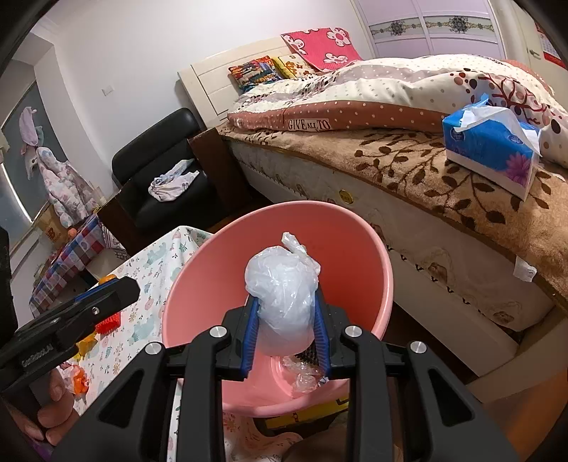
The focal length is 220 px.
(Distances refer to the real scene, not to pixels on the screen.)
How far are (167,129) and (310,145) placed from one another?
57.74 inches

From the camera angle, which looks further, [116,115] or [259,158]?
[116,115]

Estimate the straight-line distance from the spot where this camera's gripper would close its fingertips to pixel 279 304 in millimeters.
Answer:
29

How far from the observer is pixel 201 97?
1.412 metres

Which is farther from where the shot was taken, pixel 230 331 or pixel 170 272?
pixel 170 272

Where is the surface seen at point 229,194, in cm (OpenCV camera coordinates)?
(-34.2, -24.5, 129.6)

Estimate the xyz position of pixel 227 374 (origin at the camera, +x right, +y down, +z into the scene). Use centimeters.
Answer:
(-2.0, 5.0, 6.4)

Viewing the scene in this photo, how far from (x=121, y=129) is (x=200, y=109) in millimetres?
732

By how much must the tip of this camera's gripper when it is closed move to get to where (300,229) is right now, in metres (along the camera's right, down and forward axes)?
(0.018, -0.043, 0.135)

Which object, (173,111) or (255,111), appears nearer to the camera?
(255,111)

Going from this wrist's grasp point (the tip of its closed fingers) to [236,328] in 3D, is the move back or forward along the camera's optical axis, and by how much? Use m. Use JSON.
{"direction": "back", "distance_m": 0.046}

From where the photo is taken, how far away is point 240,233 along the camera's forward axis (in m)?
0.270

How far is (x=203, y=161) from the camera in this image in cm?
114.1

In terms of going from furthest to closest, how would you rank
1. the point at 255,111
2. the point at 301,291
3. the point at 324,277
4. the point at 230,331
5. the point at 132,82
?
the point at 132,82 → the point at 255,111 → the point at 324,277 → the point at 301,291 → the point at 230,331

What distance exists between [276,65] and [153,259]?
185.5 centimetres

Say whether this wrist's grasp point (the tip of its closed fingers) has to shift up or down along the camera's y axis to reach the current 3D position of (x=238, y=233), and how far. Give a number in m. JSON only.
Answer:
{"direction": "up", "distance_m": 0.038}

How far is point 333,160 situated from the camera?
40.8cm

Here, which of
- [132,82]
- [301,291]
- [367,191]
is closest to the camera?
[301,291]

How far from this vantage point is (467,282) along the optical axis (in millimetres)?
248

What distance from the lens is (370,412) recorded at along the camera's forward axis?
0.132 ft

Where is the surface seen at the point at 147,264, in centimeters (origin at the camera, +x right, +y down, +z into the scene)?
(-26.1, 5.7, 35.3)

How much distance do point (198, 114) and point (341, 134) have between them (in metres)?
1.565

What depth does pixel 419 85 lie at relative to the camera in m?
0.250

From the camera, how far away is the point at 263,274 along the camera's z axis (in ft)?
0.371

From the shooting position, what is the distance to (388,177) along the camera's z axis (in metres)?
0.303

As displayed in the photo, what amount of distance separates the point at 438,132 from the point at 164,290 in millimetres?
502

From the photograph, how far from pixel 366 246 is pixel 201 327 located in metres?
0.201
